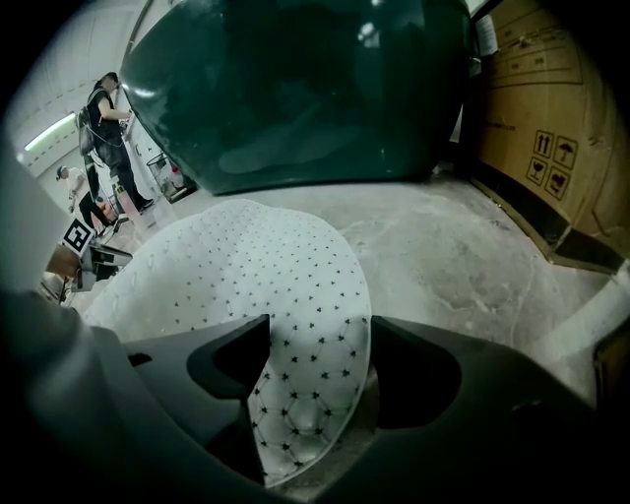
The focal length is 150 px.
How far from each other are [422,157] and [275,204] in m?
0.354

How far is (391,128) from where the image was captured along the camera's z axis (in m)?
0.230

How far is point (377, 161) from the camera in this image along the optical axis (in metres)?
0.290

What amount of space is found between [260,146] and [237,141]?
62 mm

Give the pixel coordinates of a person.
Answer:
(102, 117)

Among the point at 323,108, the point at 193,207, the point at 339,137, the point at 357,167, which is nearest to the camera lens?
the point at 323,108

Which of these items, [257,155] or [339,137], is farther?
[257,155]

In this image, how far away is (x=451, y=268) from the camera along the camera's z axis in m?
0.131

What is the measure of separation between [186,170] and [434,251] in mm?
705

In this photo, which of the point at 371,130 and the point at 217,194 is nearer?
the point at 371,130

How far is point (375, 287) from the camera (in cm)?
13.3

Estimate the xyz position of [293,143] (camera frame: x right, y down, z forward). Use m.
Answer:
(-0.050, -0.224, 0.286)

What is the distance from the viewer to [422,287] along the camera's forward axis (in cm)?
12.3

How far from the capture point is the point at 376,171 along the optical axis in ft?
1.009

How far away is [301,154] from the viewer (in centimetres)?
30.3

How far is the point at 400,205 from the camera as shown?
0.794 feet

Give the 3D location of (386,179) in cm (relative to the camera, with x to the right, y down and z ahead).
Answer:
(17.6, -16.8, 34.0)

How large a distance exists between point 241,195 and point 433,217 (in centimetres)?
47.0
